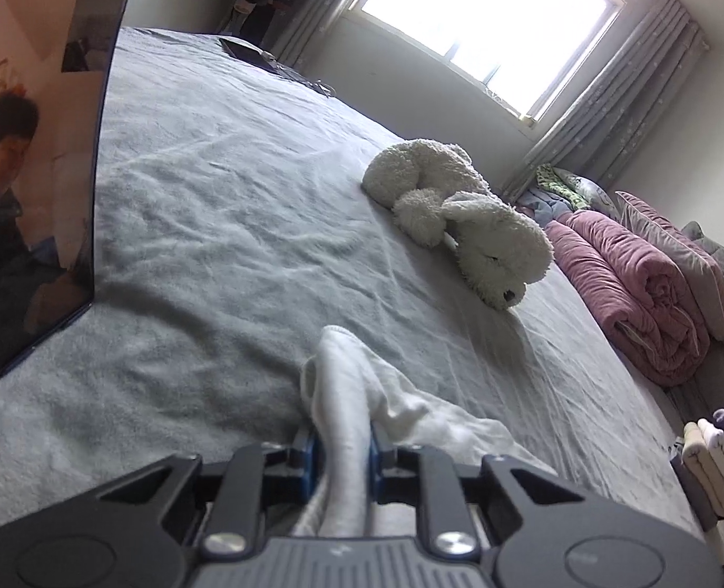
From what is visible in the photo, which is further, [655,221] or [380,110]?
[380,110]

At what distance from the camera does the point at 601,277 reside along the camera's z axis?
40.88 inches

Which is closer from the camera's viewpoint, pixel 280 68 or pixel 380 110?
pixel 280 68

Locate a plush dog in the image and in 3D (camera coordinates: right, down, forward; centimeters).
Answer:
(460, 217), at (11.1, -8.7, 43.2)

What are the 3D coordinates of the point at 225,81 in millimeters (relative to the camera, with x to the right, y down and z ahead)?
(-260, -429, 668)

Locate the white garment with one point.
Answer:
(346, 386)

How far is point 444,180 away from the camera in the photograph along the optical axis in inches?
20.10

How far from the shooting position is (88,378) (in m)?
0.119

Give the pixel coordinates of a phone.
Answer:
[13, 176]

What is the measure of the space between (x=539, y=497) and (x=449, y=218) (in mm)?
401

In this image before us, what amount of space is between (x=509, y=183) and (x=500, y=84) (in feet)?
2.413

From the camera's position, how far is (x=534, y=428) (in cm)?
28.7

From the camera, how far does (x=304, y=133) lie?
594mm

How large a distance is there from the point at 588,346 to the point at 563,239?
0.748 metres

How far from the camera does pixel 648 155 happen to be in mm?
2008

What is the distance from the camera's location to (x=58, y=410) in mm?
102

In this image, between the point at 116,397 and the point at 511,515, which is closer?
the point at 511,515

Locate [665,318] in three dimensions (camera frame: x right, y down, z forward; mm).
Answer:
(914, 44, 925)

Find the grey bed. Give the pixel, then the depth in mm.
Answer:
(219, 217), 255 mm

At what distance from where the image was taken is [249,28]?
1.941 meters

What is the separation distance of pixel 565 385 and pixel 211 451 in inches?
16.50
